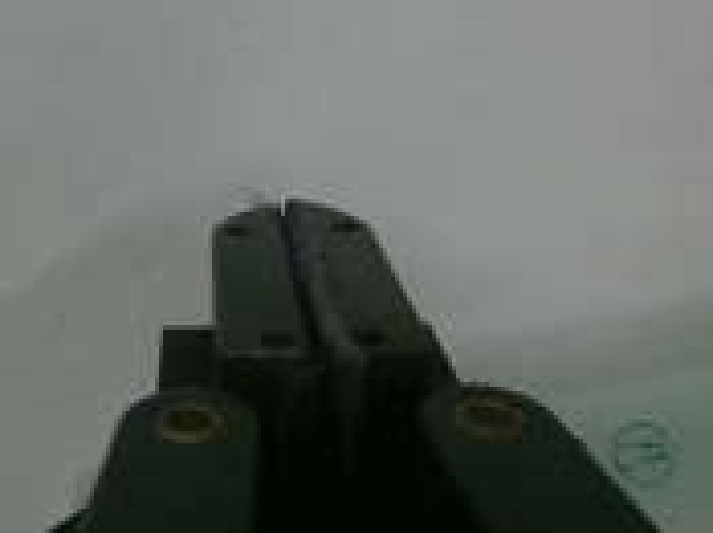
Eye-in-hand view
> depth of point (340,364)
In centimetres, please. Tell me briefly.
The range from the camera to point (340,364) is 7.7 centimeters.
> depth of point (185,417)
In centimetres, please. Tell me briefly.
The range from the camera to point (185,417) is 7.0 centimeters.
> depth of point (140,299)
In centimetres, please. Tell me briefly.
The range from the camera to point (140,299) is 11.7 centimeters.
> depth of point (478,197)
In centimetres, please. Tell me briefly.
The range from the camera to point (478,197) is 12.7 centimeters.
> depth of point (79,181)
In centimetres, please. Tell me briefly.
The range from the camera to point (79,181) is 11.9 centimeters.
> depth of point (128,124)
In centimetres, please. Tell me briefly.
The range from the camera to point (128,124) is 12.2 centimeters.
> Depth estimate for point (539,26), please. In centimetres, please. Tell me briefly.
The range from the camera to point (539,26) is 13.4 centimeters.
